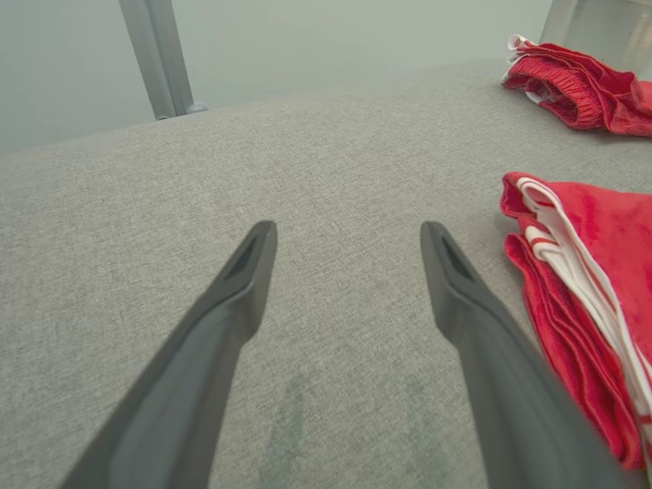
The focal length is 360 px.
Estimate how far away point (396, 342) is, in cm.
16.2
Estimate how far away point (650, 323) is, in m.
0.155
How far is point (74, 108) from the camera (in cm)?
54.5
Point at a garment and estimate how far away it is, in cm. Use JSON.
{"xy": [594, 96], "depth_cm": 32.0}
